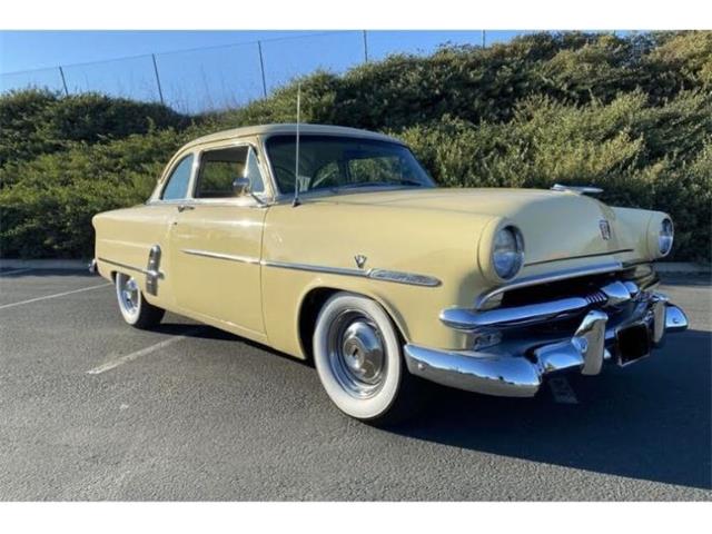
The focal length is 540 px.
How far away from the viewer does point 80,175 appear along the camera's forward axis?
12039mm

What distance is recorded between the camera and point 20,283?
801 cm

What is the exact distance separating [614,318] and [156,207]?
3538 millimetres

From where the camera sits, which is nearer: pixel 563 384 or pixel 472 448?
pixel 472 448

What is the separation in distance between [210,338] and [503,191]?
2745 mm

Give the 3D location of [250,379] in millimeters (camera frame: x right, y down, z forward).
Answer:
(-702, 754, 3611)

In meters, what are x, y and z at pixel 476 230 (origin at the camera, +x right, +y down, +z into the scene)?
(0.52, -0.16, 2.35)

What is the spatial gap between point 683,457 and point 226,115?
1373cm

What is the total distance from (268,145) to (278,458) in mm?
1960

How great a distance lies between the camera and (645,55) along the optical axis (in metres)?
12.4

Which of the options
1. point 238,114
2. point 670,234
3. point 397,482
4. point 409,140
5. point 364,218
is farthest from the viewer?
point 238,114

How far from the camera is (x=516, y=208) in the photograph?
2574 millimetres

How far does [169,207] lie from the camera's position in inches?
169

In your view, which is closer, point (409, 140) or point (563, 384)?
point (563, 384)

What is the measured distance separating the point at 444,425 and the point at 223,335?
246cm

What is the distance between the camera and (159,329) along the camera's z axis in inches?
195

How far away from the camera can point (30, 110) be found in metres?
15.5

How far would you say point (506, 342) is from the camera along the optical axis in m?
2.53

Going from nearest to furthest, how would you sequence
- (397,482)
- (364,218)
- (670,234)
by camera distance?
1. (397,482)
2. (364,218)
3. (670,234)

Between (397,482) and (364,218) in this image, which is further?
(364,218)

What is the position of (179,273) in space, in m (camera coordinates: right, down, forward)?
(-1.30, 0.05, 4.00)

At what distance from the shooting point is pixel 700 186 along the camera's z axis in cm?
833

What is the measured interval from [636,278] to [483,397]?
1.14m
